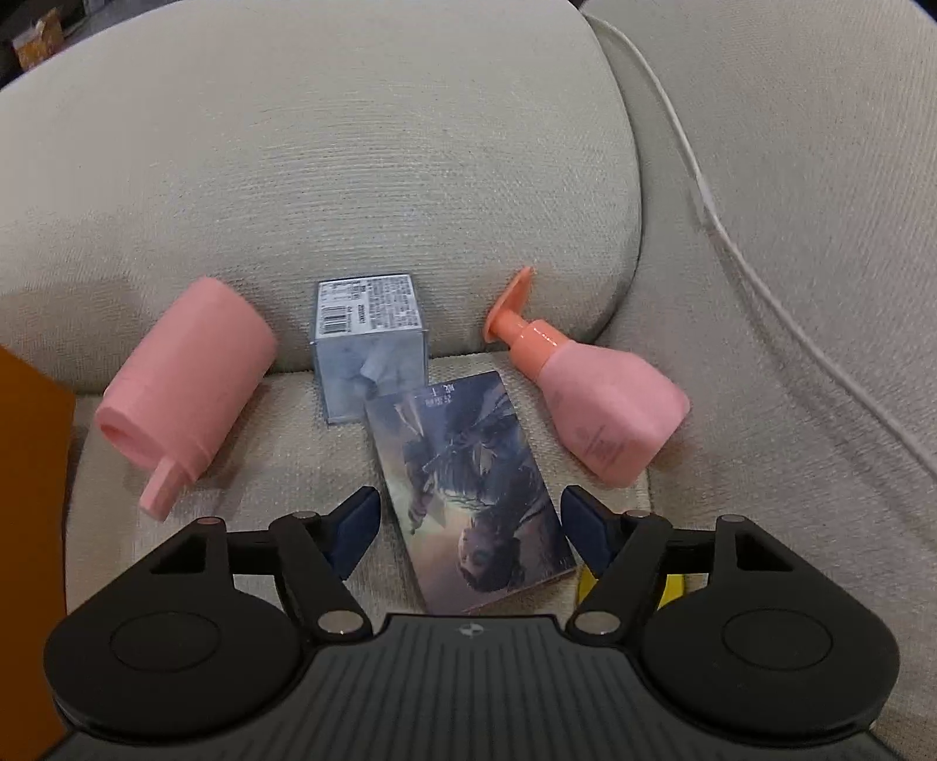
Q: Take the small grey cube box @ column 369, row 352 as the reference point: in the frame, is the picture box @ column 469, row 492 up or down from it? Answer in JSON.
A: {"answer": "down"}
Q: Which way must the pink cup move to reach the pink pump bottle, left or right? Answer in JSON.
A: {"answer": "right"}
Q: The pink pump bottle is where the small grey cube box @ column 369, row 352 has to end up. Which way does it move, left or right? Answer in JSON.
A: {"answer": "right"}
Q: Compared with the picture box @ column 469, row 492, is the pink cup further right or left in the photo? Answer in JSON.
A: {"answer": "left"}
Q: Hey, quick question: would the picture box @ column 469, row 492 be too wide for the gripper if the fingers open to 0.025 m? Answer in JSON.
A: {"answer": true}
